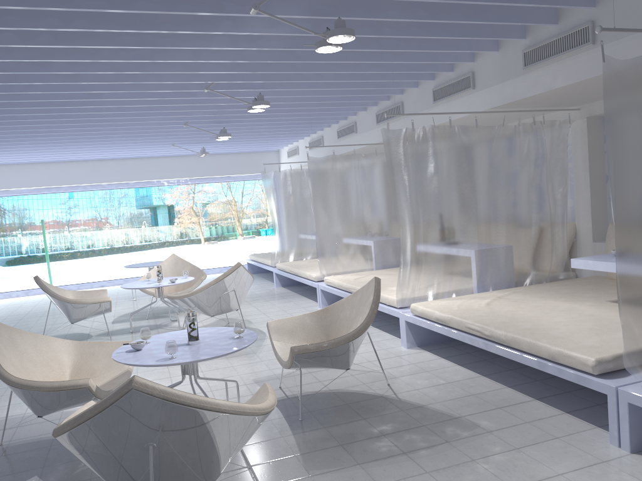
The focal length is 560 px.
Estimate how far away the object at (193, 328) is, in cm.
322.7
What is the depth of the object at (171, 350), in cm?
293.6
